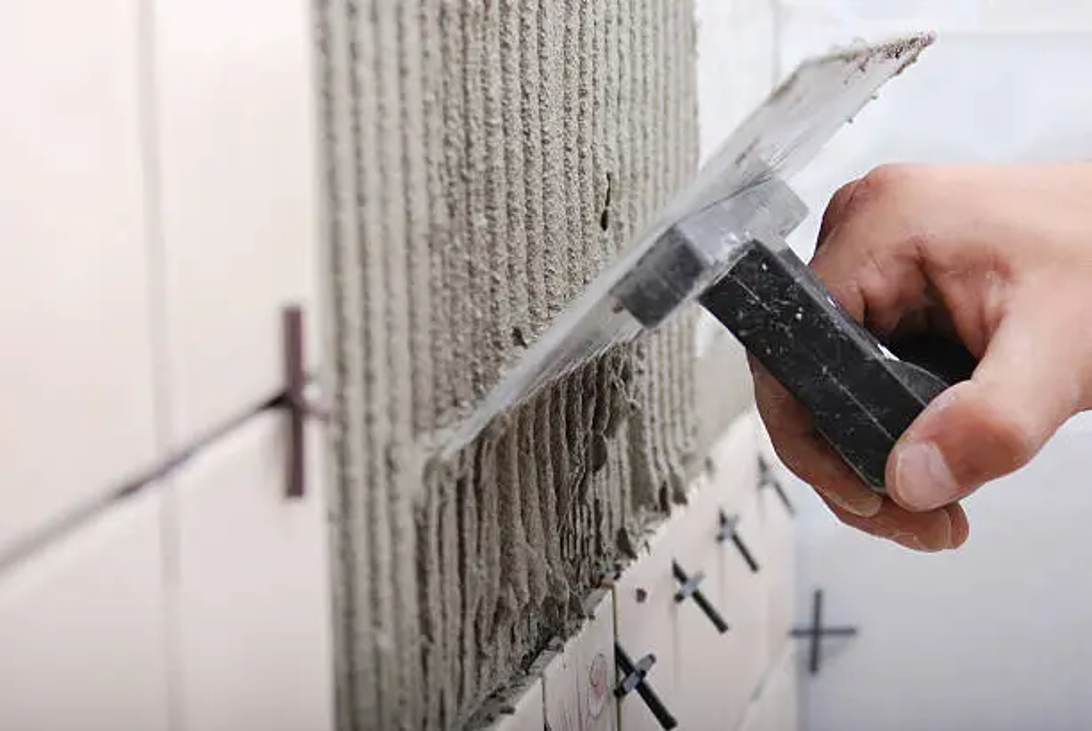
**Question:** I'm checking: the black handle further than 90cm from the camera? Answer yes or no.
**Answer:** No

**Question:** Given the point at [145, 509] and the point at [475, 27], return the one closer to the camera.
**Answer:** The point at [145, 509]

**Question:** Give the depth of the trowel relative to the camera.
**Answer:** Approximately 48.5cm

